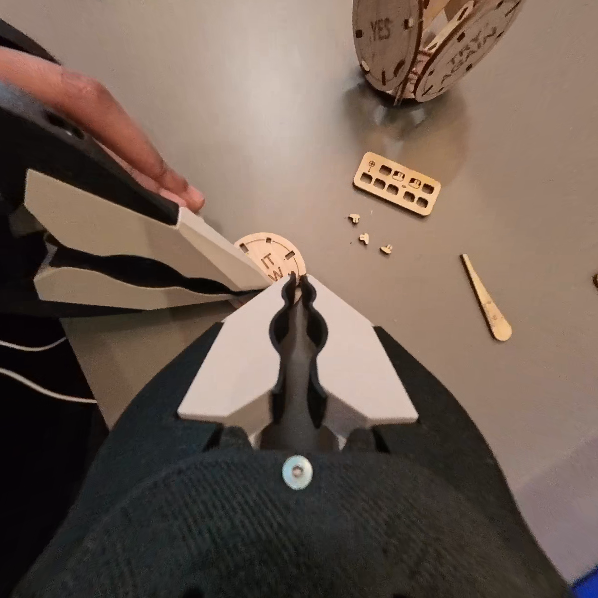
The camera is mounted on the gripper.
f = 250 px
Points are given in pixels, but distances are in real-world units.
The Euclidean distance from the spot at pixel (82, 110) to the spot at pixel (427, 314) measures 0.193 m.
From the viewpoint of this photo, the spot at pixel (82, 110) is 0.092 m away.
The camera sees the spot at pixel (427, 314) at a depth of 0.161 m.
The camera is separated from the spot at pixel (524, 1) by 0.118 m.
Looking through the camera, the spot at pixel (67, 160) is about 0.073 m away.
The depth of the spot at pixel (394, 24) is 0.123 m.
Of the spot at pixel (229, 103) and the spot at pixel (246, 585), the more remote from the camera is the spot at pixel (229, 103).
The direct distance between the spot at pixel (394, 24) and the spot at pixel (246, 585) works out to 0.204 m.
